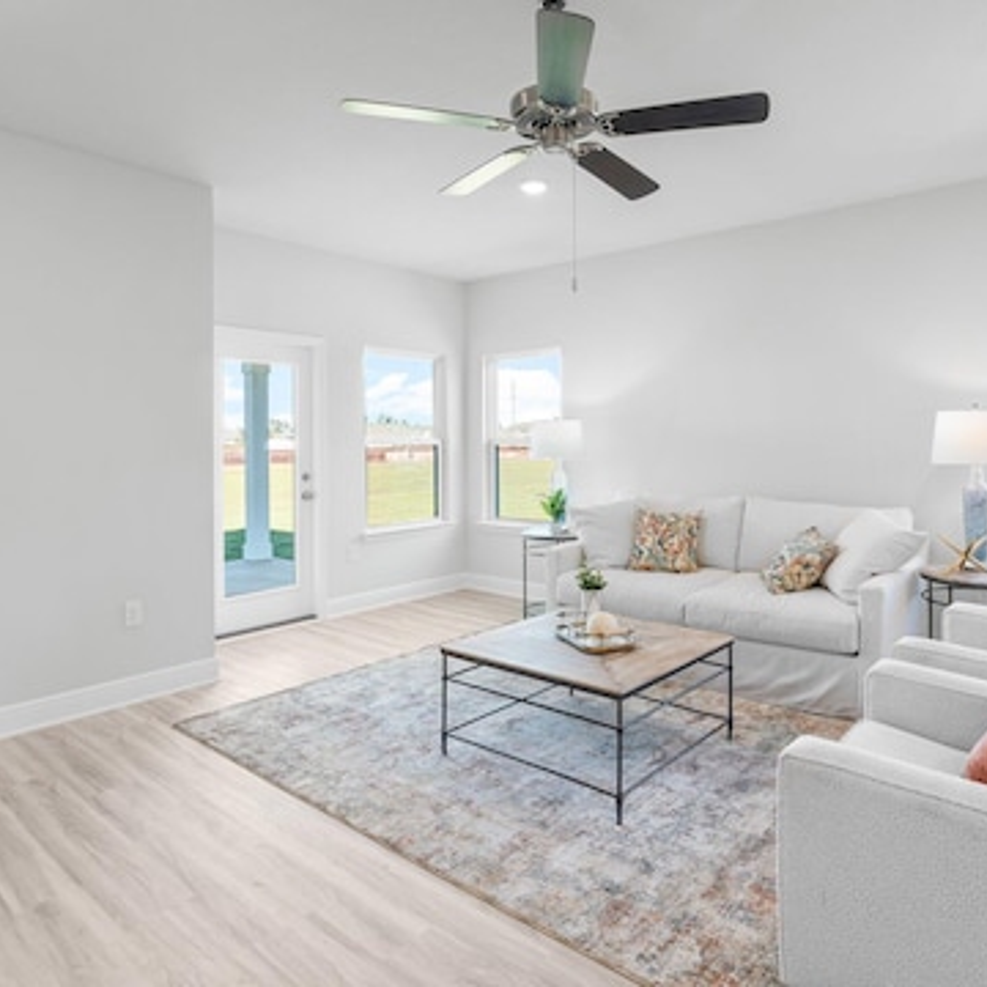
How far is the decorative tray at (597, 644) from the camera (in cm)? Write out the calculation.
Edges: (554, 633), (637, 644)
Physical span ≈ 34.7 cm
Span in the image = √((637 − 554)² + (644 − 633)²) = 84 px
Focal length ≈ 750 px
Distance = focal length × physical span / span in the image = 750 × 34.7 / 84 = 309.8 cm
